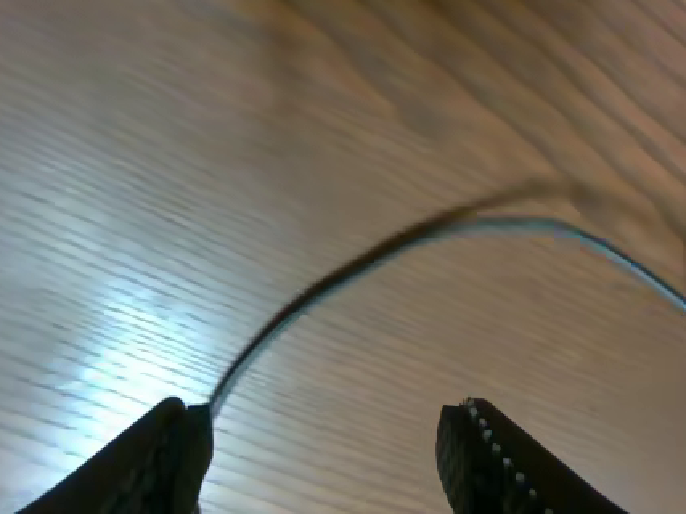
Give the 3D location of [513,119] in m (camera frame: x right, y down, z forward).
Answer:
(0.063, -0.051, 0.193)

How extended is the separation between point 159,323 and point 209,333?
1.9 cm

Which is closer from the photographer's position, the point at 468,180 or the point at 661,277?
the point at 468,180

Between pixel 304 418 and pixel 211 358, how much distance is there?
48mm

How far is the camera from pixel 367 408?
0.739 ft

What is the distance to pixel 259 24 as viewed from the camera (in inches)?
6.47

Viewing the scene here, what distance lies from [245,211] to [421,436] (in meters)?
0.130

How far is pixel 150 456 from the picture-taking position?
7.6cm

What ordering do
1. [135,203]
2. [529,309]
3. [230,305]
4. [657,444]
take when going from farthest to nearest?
[657,444], [529,309], [230,305], [135,203]

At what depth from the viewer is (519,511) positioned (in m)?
0.072

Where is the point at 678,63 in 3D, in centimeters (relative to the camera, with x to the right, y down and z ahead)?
(12.7, -7.4, 19.9)

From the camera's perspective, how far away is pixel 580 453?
260mm

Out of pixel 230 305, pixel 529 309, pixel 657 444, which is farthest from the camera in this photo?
pixel 657 444

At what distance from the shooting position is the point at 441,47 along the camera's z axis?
17.9 centimetres

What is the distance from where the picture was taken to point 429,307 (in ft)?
0.701

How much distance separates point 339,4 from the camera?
6.59 inches

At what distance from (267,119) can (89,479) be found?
13.4 cm

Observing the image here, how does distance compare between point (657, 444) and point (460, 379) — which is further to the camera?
point (657, 444)

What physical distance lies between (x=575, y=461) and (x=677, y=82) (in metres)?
0.179

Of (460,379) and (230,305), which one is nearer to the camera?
(230,305)

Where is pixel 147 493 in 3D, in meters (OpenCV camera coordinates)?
(-0.029, 0.035, 0.076)

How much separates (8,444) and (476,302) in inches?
7.58

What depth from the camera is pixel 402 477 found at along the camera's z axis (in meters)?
0.242
